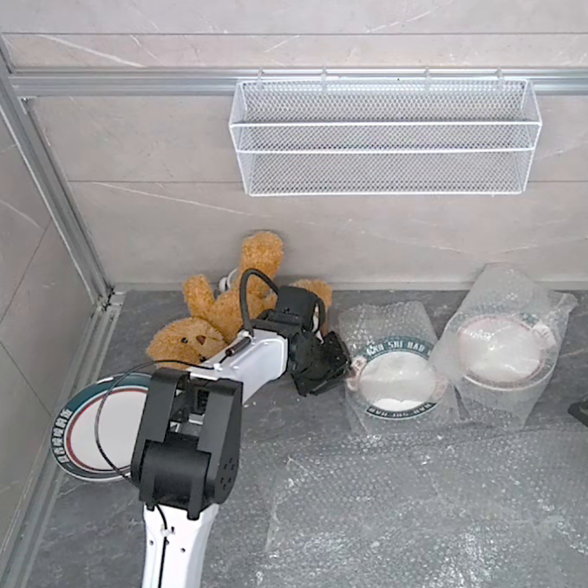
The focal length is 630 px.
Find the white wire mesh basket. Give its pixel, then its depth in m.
(290, 146), 1.018 m
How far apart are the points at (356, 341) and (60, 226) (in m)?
0.560
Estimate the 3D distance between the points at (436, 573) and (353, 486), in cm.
18.0
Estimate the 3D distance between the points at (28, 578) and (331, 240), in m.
0.723
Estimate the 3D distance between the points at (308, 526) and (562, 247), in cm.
69.4
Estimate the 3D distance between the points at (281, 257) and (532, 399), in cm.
49.5
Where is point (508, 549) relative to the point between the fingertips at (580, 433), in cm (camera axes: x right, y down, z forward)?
-7.6, 17.6, 8.1
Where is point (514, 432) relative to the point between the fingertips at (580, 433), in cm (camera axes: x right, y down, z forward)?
-4.0, 2.8, 20.5
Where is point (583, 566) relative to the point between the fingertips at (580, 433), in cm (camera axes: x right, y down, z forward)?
2.7, 19.8, 7.3
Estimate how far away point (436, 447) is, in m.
1.002
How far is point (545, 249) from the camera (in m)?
1.200
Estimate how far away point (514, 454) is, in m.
0.988
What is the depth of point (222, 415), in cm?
62.8
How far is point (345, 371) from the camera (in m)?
0.999
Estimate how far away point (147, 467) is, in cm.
62.7
